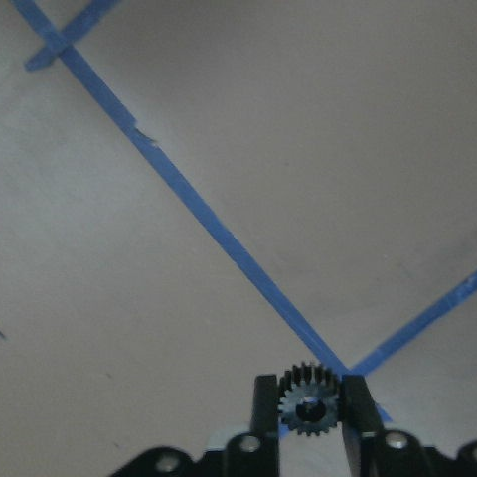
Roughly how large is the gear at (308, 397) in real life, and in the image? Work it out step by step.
Physical size ≈ 2.1 cm
Opposite edges: (308, 365), (308, 434)
Apparent size = 434 - 365 = 69 px
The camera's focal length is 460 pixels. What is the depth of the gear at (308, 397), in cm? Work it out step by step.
Distance from the camera = focal length × physical size / apparent size = 460 × 2.1 / 69 = 14.0 cm
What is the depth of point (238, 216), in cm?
26.3
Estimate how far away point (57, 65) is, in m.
0.246
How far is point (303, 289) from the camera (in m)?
0.272
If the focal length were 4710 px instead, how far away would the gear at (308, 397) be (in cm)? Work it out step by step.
Distance from the camera = focal length × physical size / apparent size = 4710 × 2.1 / 69 = 143.3 cm
